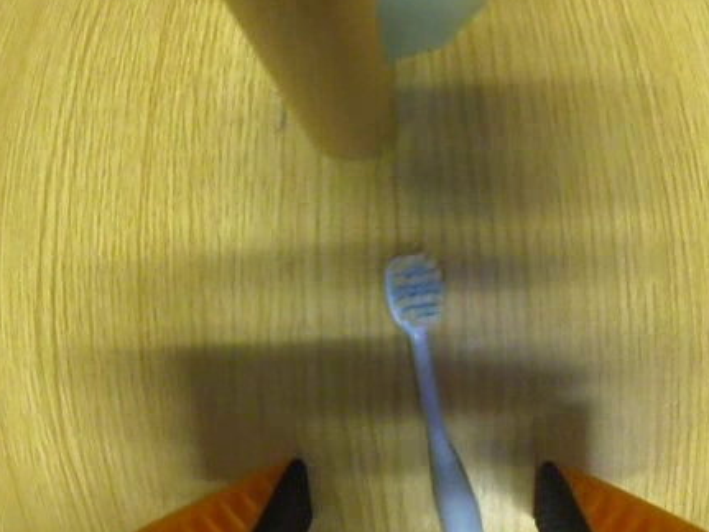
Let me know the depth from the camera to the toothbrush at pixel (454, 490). about 12.7 centimeters
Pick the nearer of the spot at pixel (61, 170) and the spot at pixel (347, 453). the spot at pixel (347, 453)
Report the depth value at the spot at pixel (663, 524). about 8.5 centimeters
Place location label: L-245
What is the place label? The place label is L-245.
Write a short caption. A toothbrush on a wood-grain surface, seen from above by a gripper camera.
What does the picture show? A toothbrush lies on a wood-grain surface between two orange-and-black gripper fingers, with a blurry tan object and a pale one at the top.
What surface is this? It is a light, yellowish surface with a wood grain.
